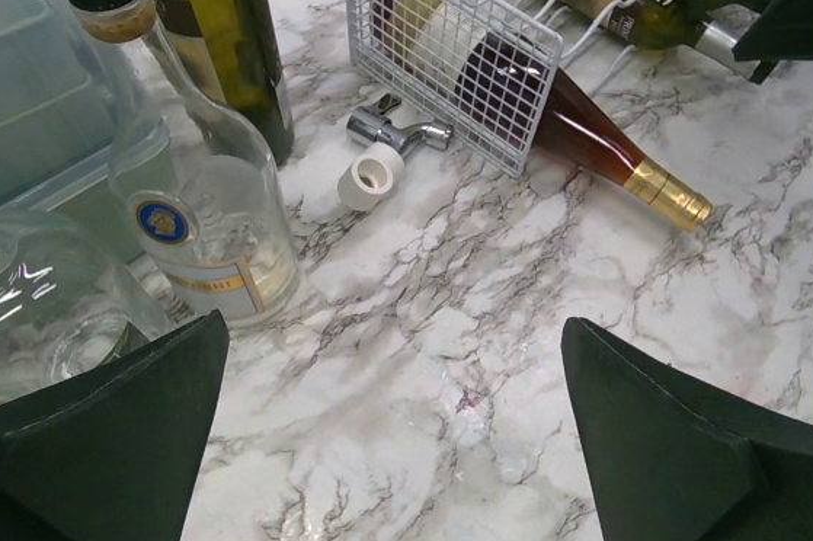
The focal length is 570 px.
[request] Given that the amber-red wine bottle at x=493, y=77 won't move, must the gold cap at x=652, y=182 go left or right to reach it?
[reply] Left
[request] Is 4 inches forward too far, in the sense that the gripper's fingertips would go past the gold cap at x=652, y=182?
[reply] No
